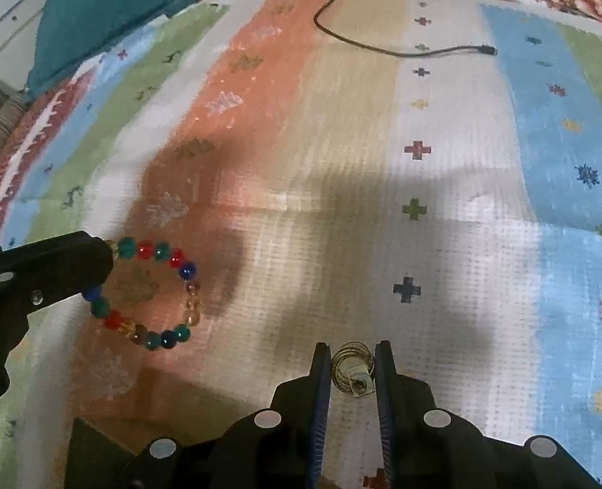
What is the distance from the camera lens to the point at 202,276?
234mm

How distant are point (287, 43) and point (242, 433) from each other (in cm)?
40.1

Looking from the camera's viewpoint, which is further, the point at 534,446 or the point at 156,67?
the point at 156,67

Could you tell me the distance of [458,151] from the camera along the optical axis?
0.236 metres

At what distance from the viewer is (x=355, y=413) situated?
0.171m

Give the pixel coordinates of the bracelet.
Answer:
(150,293)

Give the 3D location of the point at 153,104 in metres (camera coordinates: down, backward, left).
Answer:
(-0.166, -0.357, 0.178)

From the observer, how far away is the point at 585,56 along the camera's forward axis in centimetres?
28.0

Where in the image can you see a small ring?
[354,363]

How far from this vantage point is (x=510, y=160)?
0.728 feet

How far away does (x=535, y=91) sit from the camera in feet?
0.837

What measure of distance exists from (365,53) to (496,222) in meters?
0.235

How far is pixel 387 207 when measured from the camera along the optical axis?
0.741ft

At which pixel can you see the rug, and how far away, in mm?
[471, 243], 197 mm

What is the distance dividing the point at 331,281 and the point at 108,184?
0.817ft

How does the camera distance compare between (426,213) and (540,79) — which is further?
(540,79)

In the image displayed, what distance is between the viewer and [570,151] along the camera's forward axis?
214 mm

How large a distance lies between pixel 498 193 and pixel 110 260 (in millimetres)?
233

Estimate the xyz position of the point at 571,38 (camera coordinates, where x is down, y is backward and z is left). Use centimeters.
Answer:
(-30.4, -30.1, -35.3)

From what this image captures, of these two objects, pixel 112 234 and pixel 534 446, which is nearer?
pixel 534 446
